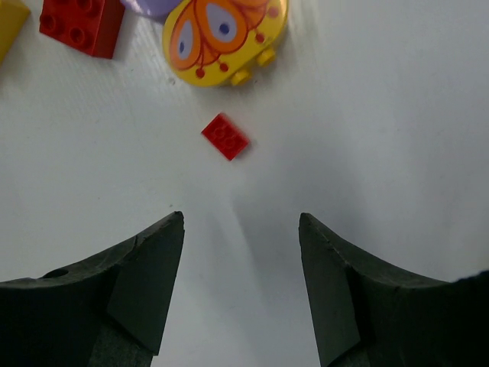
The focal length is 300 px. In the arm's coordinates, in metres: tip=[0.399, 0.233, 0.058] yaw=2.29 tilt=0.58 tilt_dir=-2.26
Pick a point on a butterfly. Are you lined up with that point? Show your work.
Butterfly: at (212, 28)
Going straight down, the gripper lands at: (250, 190)
Offset right in the picture ≈ -0.013 m
Offset up in the picture ≈ 0.088 m
Picture right, in the arm's axes = (cos(yaw), sin(yaw)) = (cos(2.29), sin(2.29)) = (-0.659, 0.752)
Picture up, in the arm's axes = (-sin(yaw), cos(yaw)) = (-0.752, -0.659)
Move = offset right · picture right + offset up · picture up = -0.013 · (-0.659, 0.752) + 0.088 · (-0.752, -0.659) = (-0.058, -0.068) m
Goal = tip + move = (0.399, 0.233) + (-0.058, -0.068) = (0.341, 0.165) m
Length of the move = √((-0.058)² + (-0.068)²) = 0.089 m
Lined up (within 0.02 m)? 0.089 ≥ 0.02, so no
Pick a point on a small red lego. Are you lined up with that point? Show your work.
Small red lego: at (221, 133)
Going straight down, the gripper lands at: (250, 190)
Offset right in the picture ≈ -0.016 m
Offset up in the picture ≈ 0.037 m
Picture right, in the arm's axes = (cos(yaw), sin(yaw)) = (cos(2.29), sin(2.29)) = (-0.659, 0.752)
Picture up, in the arm's axes = (-sin(yaw), cos(yaw)) = (-0.752, -0.659)
Move = offset right · picture right + offset up · picture up = -0.016 · (-0.659, 0.752) + 0.037 · (-0.752, -0.659) = (-0.017, -0.036) m
Goal = tip + move = (0.399, 0.233) + (-0.017, -0.036) = (0.382, 0.197) m
Length of the move = √((-0.017)² + (-0.036)²) = 0.040 m
Lined up (within 0.02 m)? 0.040 ≥ 0.02, so no
